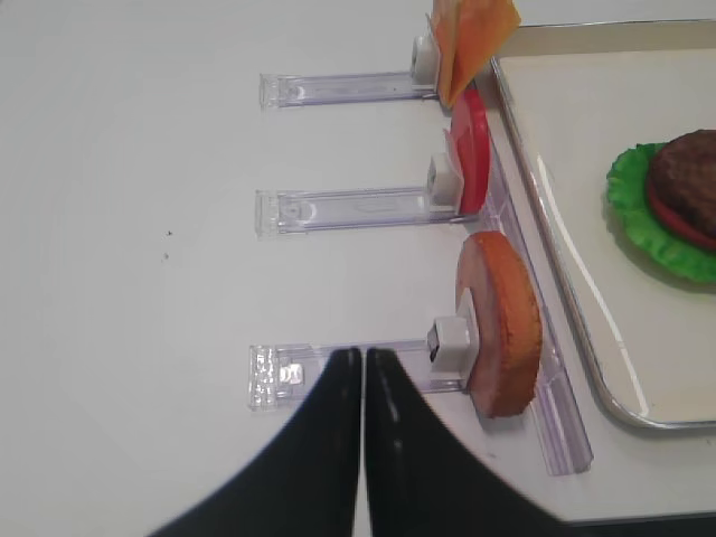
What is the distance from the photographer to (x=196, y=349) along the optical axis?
0.318 metres

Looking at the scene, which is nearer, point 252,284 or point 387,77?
point 252,284

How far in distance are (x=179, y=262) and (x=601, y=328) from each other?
0.256 meters

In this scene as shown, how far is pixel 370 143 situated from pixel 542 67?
0.494 ft

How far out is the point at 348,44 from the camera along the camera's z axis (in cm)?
46.0

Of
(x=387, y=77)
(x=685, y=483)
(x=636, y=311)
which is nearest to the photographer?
(x=685, y=483)

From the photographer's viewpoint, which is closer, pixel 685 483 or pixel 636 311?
pixel 685 483

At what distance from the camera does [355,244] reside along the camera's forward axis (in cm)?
35.1

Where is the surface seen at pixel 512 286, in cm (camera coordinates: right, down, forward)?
(6.5, 1.9, 23.2)

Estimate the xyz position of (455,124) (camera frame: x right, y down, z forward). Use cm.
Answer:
(5.9, -7.3, 33.7)

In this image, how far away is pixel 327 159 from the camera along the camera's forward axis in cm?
39.1

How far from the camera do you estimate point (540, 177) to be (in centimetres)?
36.8

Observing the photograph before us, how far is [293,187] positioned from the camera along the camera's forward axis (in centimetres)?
37.9

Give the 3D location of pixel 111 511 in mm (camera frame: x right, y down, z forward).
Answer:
(-124, 134, 277)

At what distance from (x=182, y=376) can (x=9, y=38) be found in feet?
1.194

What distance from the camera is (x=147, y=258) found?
353 millimetres

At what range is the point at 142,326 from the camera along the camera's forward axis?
328 mm

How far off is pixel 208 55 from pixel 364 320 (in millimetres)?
273

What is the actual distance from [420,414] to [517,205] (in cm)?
29.4

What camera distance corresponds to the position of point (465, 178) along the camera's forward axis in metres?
0.327

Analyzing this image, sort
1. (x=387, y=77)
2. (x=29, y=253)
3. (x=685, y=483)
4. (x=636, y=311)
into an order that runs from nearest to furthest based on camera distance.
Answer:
(x=685, y=483)
(x=636, y=311)
(x=29, y=253)
(x=387, y=77)

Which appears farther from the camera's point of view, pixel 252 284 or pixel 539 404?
pixel 252 284

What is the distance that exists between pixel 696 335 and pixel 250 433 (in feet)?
0.818
